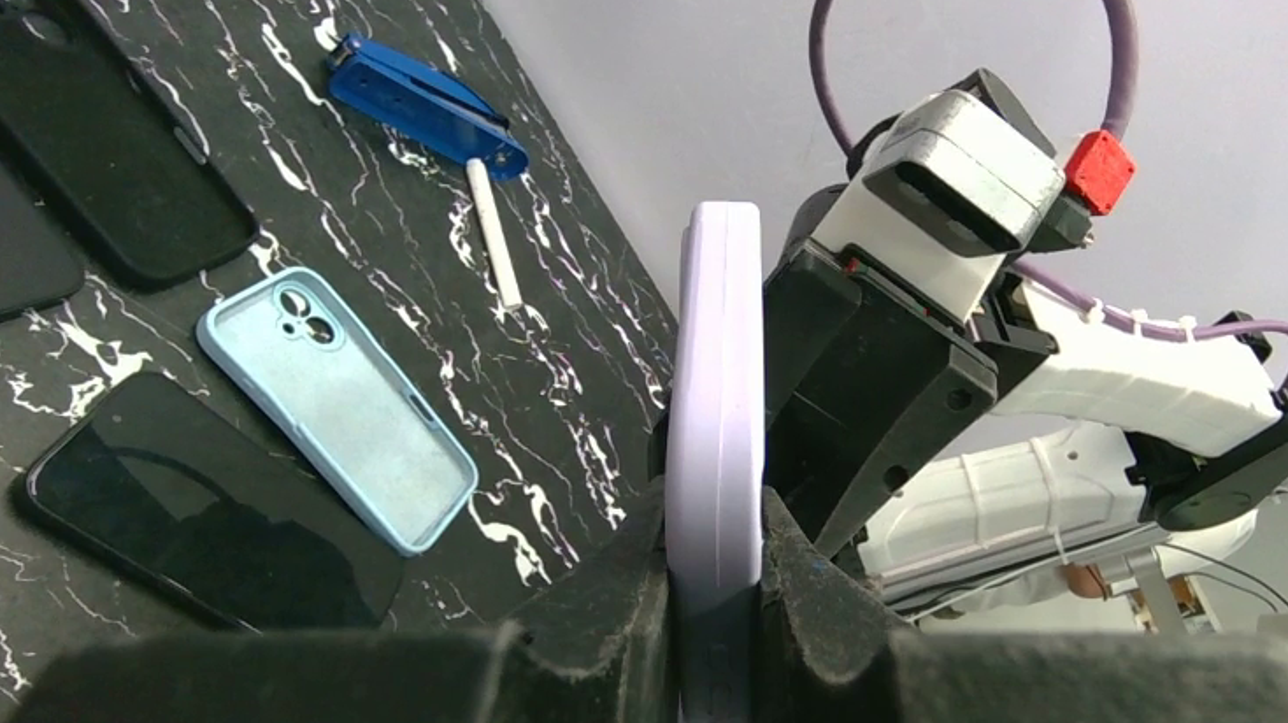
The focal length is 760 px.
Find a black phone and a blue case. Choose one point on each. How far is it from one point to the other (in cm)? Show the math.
Black phone: at (41, 276), depth ≈ 28.8 cm
Blue case: at (283, 334), depth ≈ 37.2 cm
Offset in the image plane ≈ 4.7 cm
Depth offset = 37.2 − 28.8 = 8.4 cm
Straight-line distance = √(offset in the image plane² + depth offset²) = √(4.7² + 8.4²) = 9.6 cm
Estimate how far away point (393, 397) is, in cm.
41.8
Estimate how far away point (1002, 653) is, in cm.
3.4
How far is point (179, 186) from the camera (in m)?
0.354
